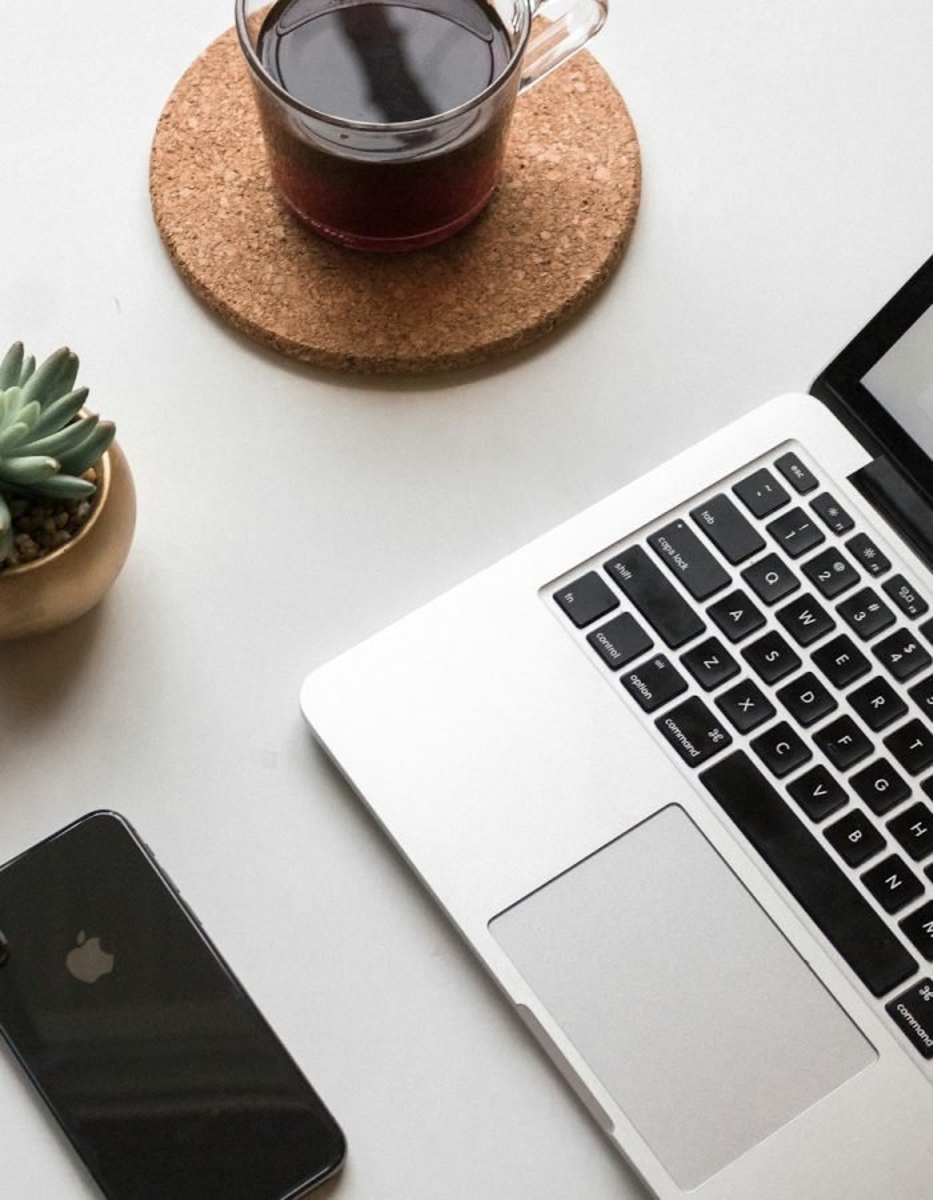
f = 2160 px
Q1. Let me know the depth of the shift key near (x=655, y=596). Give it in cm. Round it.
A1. Somewhere near 73 cm.

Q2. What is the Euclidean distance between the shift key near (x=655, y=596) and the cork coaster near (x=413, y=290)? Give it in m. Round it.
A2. The distance is about 0.15 m.

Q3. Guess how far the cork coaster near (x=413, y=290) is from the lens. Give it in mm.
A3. The cork coaster near (x=413, y=290) sits about 778 mm away.

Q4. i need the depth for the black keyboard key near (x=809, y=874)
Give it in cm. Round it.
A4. Estimated at 70 cm.

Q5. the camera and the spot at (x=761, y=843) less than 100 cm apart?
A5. Yes.

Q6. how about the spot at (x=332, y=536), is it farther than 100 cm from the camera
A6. No.

